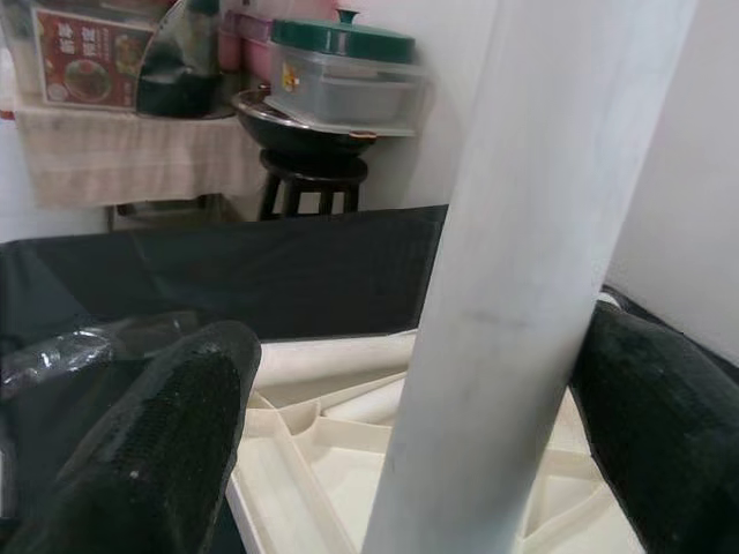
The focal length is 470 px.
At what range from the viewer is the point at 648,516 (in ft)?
0.228

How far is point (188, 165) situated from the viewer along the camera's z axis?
1111 millimetres

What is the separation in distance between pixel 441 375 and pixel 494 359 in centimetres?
1.0

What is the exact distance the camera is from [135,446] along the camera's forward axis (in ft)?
0.198

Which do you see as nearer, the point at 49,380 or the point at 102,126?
the point at 49,380

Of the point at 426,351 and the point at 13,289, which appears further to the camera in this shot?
the point at 13,289

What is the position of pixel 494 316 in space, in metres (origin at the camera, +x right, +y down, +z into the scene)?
(0.020, 0.006, 0.078)

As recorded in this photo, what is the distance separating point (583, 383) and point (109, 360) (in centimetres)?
44.1

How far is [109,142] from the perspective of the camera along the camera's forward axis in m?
1.004

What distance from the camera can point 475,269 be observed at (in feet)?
0.260

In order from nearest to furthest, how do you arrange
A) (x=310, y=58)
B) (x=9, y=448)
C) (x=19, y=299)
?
(x=9, y=448), (x=19, y=299), (x=310, y=58)

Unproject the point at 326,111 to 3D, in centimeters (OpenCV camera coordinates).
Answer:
(-8.7, -31.4, 87.4)

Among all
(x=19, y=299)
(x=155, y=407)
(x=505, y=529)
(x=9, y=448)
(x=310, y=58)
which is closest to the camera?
(x=155, y=407)

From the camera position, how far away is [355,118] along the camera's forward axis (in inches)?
35.60

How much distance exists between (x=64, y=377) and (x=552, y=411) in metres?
0.436

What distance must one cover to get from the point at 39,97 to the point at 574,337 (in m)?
1.136

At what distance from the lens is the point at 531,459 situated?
0.286 feet

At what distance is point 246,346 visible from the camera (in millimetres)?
92

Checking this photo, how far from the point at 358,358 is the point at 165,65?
2.873ft

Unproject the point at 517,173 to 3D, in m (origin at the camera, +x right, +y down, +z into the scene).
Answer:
(0.023, -0.017, 0.074)

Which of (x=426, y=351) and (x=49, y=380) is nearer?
(x=426, y=351)

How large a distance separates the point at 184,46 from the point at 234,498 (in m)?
0.986

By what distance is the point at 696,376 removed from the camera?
0.067 meters
